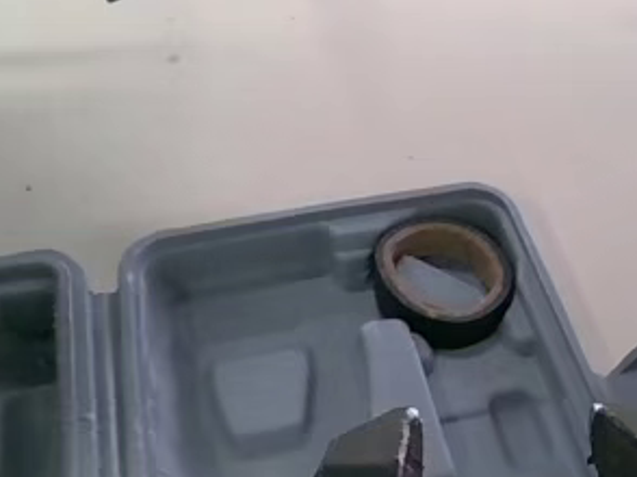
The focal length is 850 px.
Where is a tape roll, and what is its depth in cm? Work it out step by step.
Position in the image: (440, 243)
Edge pixels: (373, 284), (514, 284)
Size in the image = 514 - 373 = 141 px
Actual size ~ 4.2 cm
Distance = focal length * actual size / size in the image = 850 * 4.2 / 141 = 25.3 cm
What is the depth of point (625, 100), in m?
0.322
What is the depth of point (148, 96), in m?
0.319
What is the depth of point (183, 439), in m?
0.227
